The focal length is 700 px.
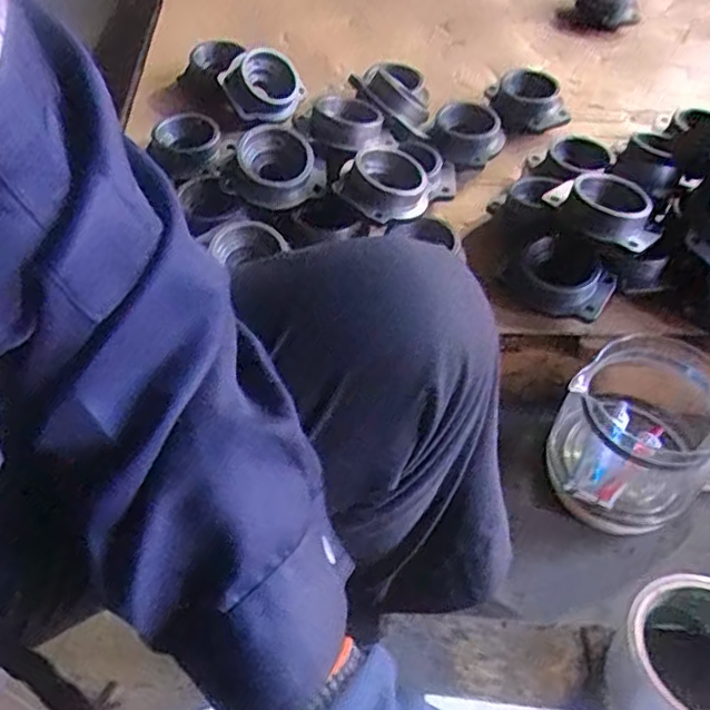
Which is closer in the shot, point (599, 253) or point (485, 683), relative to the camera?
point (485, 683)

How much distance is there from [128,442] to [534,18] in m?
1.023

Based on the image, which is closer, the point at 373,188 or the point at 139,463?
the point at 139,463

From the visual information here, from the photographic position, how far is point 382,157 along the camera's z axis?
822mm

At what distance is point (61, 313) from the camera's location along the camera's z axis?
25.3cm

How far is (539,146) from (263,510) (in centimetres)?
81.2

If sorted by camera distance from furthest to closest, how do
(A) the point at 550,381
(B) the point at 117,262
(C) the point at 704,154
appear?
(A) the point at 550,381
(C) the point at 704,154
(B) the point at 117,262

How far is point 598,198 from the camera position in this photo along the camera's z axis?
708mm

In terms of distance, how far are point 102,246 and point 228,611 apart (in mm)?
145

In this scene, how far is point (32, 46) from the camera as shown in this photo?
237 mm

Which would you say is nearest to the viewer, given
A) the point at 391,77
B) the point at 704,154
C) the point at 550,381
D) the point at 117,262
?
the point at 117,262

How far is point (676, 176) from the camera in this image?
74.9cm

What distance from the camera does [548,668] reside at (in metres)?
0.410

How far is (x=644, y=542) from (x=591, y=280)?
277mm

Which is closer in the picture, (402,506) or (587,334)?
(402,506)

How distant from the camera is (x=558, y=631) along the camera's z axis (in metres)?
0.425

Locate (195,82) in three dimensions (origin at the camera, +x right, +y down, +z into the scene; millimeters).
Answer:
(-237, -404, 1044)

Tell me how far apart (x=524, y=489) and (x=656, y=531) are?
0.146 m

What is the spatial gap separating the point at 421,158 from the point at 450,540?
54.0cm

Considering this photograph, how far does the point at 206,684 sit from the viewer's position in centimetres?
27.5

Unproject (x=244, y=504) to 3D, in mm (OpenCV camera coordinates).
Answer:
(-43, 58, 272)

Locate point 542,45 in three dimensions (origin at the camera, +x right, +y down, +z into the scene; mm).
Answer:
(294, -485, 1103)

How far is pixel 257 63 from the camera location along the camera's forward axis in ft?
3.266
